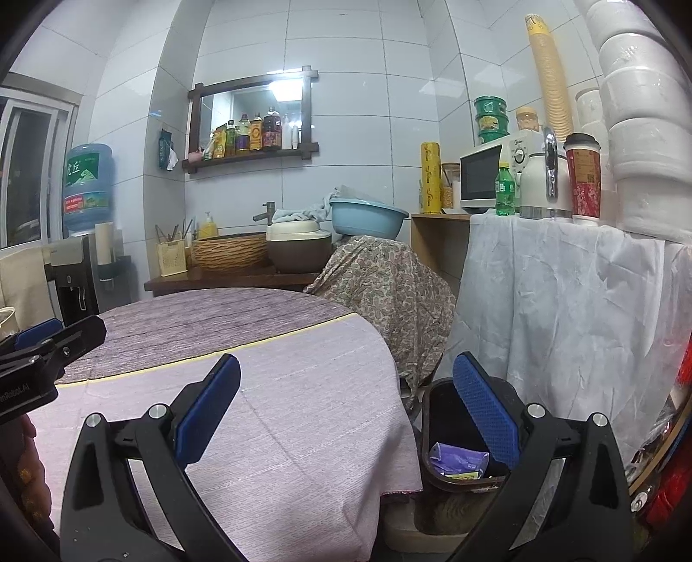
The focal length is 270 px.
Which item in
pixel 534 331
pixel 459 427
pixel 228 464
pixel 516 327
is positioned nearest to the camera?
pixel 228 464

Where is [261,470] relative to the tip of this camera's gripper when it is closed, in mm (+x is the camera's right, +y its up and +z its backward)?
(-78, -134, -55)

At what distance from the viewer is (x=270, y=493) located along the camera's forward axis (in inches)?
6.31

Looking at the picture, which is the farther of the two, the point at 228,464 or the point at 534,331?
the point at 534,331

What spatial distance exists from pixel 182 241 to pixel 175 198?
32.6 centimetres

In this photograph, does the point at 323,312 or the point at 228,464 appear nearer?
the point at 228,464

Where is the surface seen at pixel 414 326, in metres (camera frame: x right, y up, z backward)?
(0.264, -0.182, -1.007)

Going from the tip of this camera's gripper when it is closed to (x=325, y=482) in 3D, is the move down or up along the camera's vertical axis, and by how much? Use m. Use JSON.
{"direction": "down", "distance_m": 0.135}

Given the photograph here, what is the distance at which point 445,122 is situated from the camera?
1214 millimetres

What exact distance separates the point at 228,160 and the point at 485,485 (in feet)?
5.10

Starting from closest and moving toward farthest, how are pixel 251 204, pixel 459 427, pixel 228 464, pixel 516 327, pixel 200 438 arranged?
1. pixel 200 438
2. pixel 228 464
3. pixel 516 327
4. pixel 459 427
5. pixel 251 204

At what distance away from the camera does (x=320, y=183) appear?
4.375 ft

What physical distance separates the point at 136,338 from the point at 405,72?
1750 millimetres

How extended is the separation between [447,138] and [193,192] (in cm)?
144.8

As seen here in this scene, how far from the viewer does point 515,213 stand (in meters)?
0.63

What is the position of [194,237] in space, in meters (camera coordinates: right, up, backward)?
(-0.833, 0.227, -1.269)

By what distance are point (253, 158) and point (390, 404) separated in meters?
1.34

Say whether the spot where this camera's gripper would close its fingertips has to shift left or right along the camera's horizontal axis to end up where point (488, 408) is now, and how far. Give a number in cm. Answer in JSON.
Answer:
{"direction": "right", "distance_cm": 4.8}

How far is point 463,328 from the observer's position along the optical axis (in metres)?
0.75

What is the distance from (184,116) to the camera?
1.12 m

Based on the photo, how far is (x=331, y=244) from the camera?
108.2 centimetres

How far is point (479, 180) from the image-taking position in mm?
855

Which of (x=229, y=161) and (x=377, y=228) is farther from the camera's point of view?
(x=229, y=161)

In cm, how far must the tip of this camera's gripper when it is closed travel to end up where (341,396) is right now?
19.8

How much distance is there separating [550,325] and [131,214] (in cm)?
151.7

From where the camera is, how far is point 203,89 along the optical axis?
1.09 meters

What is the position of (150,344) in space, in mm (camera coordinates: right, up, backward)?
(-373, -123, -392)
